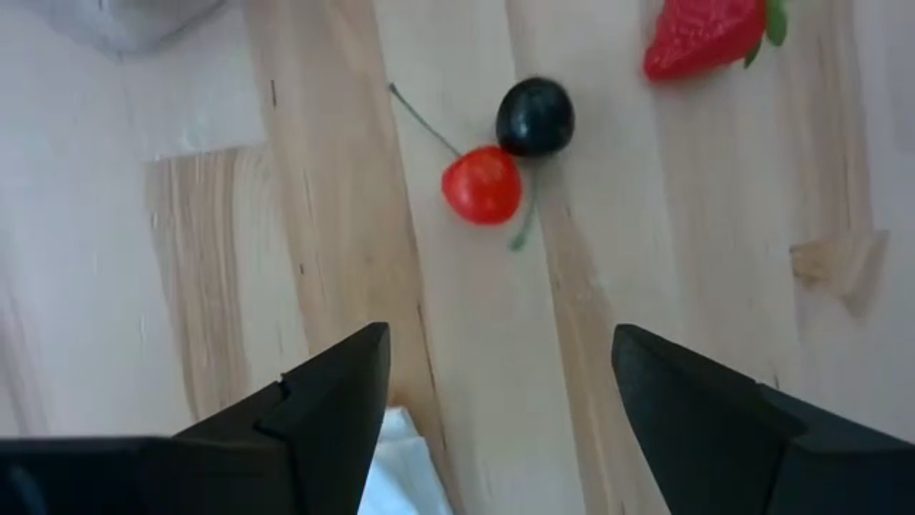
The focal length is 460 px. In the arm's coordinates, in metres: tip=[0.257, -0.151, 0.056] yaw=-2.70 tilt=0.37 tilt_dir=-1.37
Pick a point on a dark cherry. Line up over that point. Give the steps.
Dark cherry: at (535, 120)
Going straight down, the gripper lands at: (476, 317)
Gap right in the picture ≈ 0.015 m
Gap up in the picture ≈ 0.063 m
Picture right, in the arm's axes = (cos(yaw), sin(yaw)) = (cos(-2.70), sin(-2.70)) = (-0.904, -0.427)
Picture up, in the arm's axes = (-sin(yaw), cos(yaw)) = (0.427, -0.904)
Move = gap right × picture right + gap up × picture up = 0.015 × (-0.904, -0.427) + 0.063 × (0.427, -0.904) = (0.013, -0.063) m
New position = tip + move = (0.257, -0.151) + (0.013, -0.063) = (0.270, -0.214) m
Length of the move = √(0.013² + (-0.063)²) = 0.064 m
Lined up before the move (within 0.02 m)? 0.064 ≥ 0.02, so no
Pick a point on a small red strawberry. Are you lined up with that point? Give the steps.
Small red strawberry: at (709, 30)
Going straight down, the gripper lands at: (476, 317)
Gap right in the picture ≈ 0.067 m
Gap up in the picture ≈ 0.089 m
Picture right, in the arm's axes = (cos(yaw), sin(yaw)) = (cos(-2.70), sin(-2.70)) = (-0.904, -0.427)
Picture up, in the arm's axes = (-sin(yaw), cos(yaw)) = (0.427, -0.904)
Move = gap right × picture right + gap up × picture up = 0.067 × (-0.904, -0.427) + 0.089 × (0.427, -0.904) = (-0.023, -0.109) m
New position = tip + move = (0.257, -0.151) + (-0.023, -0.109) = (0.234, -0.260) m
Length of the move = √((-0.023)² + (-0.109)²) = 0.111 m
Lined up (within 0.02 m)? 0.111 ≥ 0.02, so no
